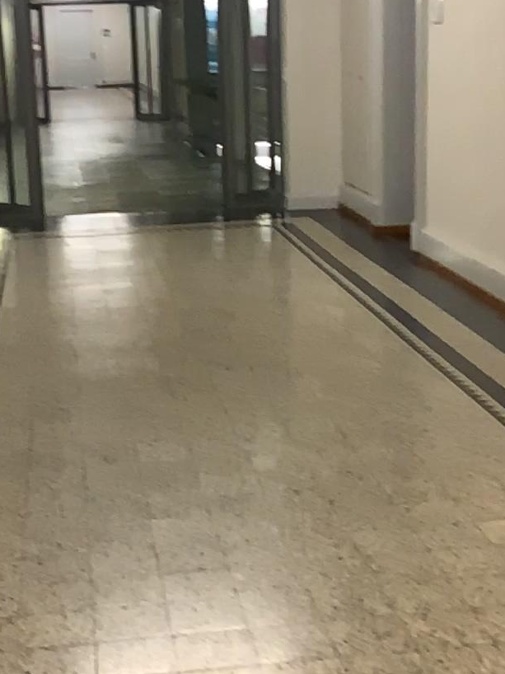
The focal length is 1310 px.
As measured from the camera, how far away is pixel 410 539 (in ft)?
13.0

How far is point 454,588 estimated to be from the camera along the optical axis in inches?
142

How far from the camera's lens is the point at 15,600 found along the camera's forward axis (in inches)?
142

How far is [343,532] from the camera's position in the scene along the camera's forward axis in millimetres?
4022

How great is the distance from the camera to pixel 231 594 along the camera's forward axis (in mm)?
3615
